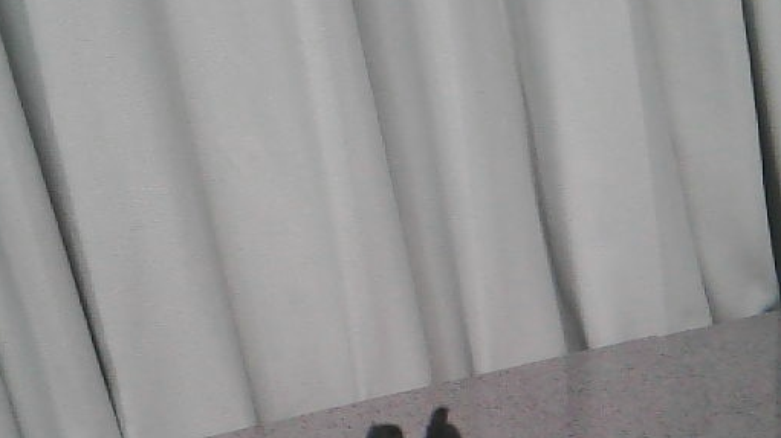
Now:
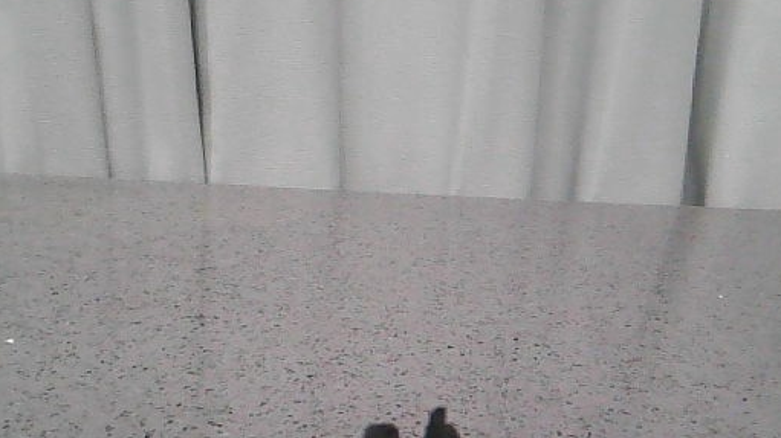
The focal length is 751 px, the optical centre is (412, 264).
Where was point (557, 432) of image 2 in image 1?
out of view
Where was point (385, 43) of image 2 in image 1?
[269, 282]
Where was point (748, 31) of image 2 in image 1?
[575, 195]
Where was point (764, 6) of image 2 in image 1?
[582, 174]
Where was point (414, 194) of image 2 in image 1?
[328, 408]
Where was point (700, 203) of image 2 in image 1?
[584, 347]
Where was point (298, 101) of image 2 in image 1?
[200, 356]
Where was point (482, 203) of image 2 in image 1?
[391, 401]
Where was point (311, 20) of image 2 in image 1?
[195, 284]
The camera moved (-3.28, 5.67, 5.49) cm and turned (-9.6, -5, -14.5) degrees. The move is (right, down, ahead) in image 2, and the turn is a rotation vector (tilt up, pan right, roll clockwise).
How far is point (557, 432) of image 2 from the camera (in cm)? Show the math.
Same point in image 1: out of view, so can't triangulate
Estimated depth ≈ 30.3 cm
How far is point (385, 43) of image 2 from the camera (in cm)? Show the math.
Same point in image 1: (269, 282)
Lens distortion: small
Corrected for the turn = (269, 282) rotated by (9.6, 5, 14.5) degrees = (350, 129)
Disparity in y = 129 - 43 = 86 px
Pixels from centre = 129 - 264 = -135 px
Depth = (focal length · move down - pixels from centre · move ahead) / disparity = (751 · 5.67 - (-135) · 5.49) / 86 = (4258.17 - (-741.15)) / 86 = 4999.32 / 86 = 58.1 cm
